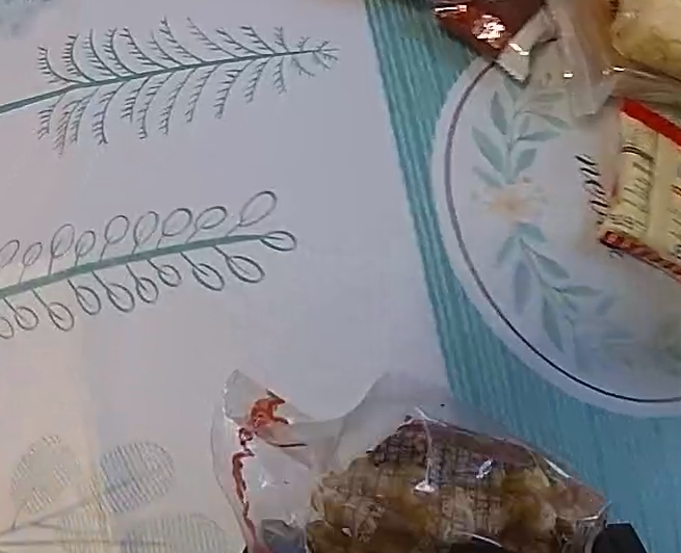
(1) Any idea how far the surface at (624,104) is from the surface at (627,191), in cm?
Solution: 5.5 cm.
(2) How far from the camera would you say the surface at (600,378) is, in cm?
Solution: 25.9 cm.
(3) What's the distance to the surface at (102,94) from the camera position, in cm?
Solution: 26.1 cm.
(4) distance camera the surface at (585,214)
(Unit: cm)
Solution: 28.1 cm.
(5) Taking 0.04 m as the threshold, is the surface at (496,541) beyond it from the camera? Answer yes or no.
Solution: Yes.
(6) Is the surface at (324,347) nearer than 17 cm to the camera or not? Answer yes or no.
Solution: No.
